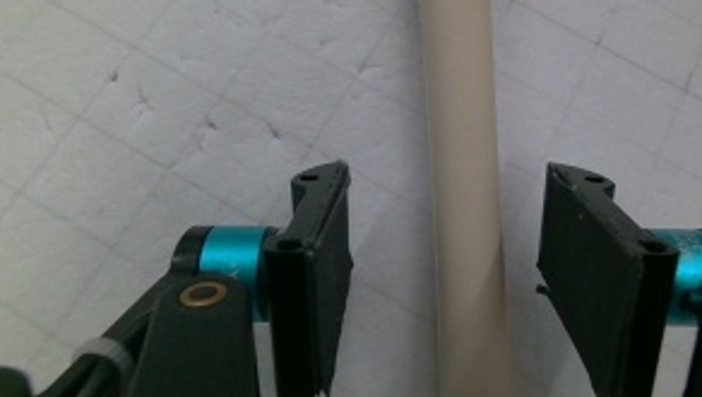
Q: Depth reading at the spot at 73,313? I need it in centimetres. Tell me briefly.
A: Estimated at 11.2 cm.
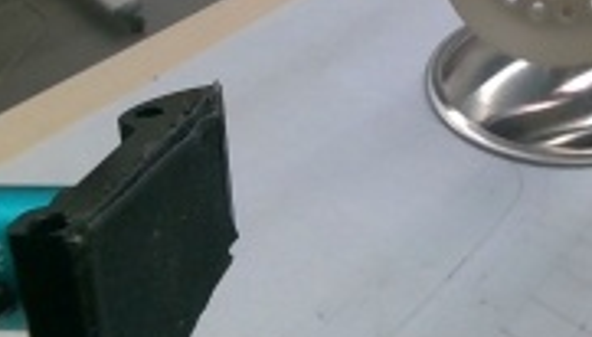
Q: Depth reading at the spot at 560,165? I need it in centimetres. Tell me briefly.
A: Estimated at 33.0 cm.
